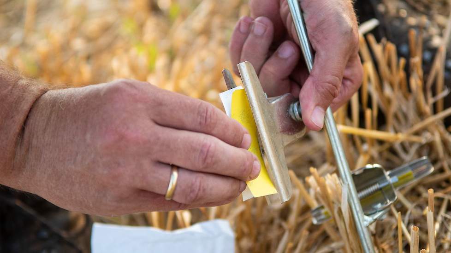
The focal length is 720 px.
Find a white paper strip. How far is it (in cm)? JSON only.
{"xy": [228, 112], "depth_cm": 43.2}
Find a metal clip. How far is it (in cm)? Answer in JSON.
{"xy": [271, 126], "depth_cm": 43.8}
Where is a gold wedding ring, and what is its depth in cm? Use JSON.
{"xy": [172, 182], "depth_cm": 39.4}
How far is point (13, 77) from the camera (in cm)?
42.8
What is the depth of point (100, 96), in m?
0.394
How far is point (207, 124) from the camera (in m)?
0.399
